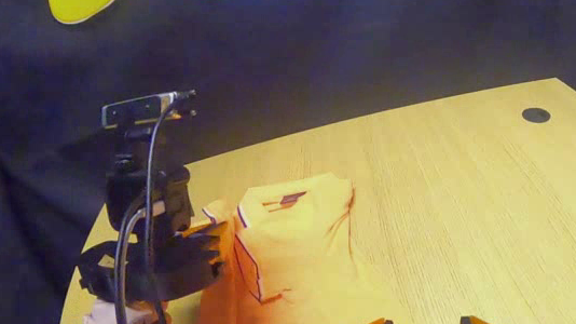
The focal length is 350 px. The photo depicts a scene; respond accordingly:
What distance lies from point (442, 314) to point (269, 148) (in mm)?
528

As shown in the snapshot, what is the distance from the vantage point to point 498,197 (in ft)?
1.274

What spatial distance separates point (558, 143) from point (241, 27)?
0.616m

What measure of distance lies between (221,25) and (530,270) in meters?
0.670

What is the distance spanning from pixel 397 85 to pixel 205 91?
0.401 metres

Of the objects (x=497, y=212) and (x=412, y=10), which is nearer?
(x=497, y=212)

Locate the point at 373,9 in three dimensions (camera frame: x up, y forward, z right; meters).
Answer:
(0.325, 0.578, 0.135)

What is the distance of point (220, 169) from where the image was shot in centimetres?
74.1

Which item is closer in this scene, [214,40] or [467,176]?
[467,176]

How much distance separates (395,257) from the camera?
37.8 centimetres

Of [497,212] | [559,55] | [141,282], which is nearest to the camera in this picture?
[141,282]

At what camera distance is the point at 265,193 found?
1.900ft

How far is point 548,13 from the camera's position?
0.495m

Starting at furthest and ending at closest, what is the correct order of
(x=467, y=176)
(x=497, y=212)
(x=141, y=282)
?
1. (x=467, y=176)
2. (x=497, y=212)
3. (x=141, y=282)

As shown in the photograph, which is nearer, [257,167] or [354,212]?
[354,212]

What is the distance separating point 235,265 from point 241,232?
0.216 ft

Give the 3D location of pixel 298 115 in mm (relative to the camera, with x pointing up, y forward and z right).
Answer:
(111, 731, 19)

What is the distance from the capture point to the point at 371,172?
21.22 inches

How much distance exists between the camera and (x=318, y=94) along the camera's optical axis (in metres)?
0.700

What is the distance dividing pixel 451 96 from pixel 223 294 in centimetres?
61.4

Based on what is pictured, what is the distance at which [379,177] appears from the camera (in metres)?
0.521

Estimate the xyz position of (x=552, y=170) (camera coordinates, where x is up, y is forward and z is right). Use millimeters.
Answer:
(-10, 382, 368)

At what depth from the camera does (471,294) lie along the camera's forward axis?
293 mm
